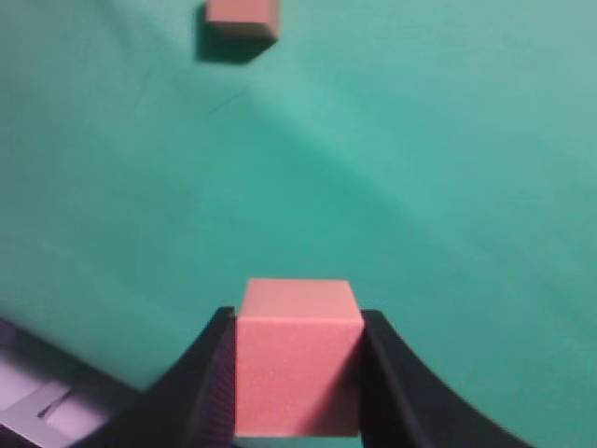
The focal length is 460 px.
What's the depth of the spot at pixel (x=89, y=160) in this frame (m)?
0.278
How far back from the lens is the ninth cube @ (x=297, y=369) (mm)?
107
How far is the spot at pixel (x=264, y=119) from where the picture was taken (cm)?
25.8
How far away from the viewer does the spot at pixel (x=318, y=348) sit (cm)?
10.7
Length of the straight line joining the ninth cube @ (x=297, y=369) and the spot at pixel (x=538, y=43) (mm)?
210
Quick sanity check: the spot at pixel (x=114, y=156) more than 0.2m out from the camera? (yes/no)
yes
